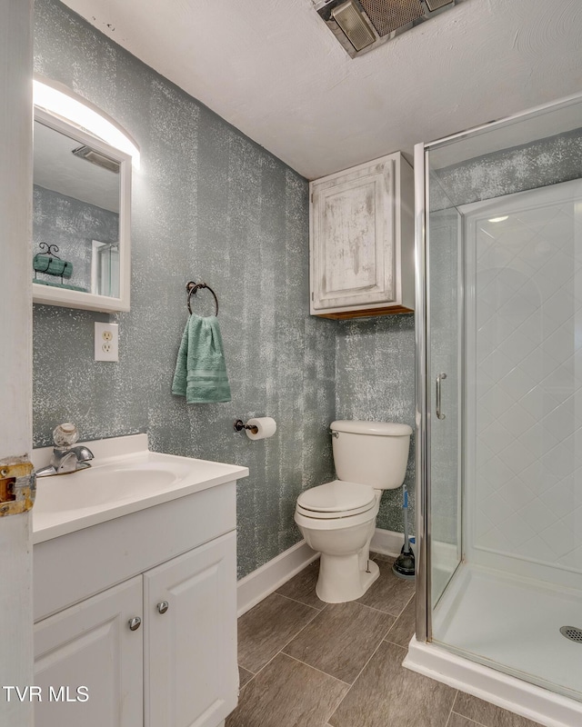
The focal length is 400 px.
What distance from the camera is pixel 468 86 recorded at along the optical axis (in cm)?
165

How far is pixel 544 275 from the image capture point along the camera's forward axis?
199 centimetres

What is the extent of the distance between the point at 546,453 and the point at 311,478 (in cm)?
124

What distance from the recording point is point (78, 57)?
1301 millimetres

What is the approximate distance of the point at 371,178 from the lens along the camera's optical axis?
2.19 metres

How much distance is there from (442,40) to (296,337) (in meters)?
1.41

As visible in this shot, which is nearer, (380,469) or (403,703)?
(403,703)

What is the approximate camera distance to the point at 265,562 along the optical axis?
2.00 metres

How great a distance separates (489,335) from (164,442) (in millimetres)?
1726

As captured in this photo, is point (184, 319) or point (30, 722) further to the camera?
point (184, 319)

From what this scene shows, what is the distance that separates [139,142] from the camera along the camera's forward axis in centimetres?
148

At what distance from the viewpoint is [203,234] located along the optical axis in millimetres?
1729

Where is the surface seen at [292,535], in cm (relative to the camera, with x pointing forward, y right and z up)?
(220, 1, -94)

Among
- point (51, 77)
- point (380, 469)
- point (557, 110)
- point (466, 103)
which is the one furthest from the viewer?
point (380, 469)

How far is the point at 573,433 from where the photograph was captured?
6.33 ft

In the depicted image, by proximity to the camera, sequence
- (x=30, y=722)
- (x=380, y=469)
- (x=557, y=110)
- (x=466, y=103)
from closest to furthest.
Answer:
1. (x=30, y=722)
2. (x=557, y=110)
3. (x=466, y=103)
4. (x=380, y=469)

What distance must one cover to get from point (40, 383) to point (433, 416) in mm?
1403

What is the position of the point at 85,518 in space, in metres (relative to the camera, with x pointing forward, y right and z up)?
(0.79, -0.40, -0.30)

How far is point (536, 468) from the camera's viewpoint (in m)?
2.04

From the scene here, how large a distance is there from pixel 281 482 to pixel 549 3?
2.16 m

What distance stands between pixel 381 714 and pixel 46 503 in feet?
4.01

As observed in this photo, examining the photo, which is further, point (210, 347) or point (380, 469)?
point (380, 469)

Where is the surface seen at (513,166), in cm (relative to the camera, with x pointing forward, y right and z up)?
(205, 113, 100)
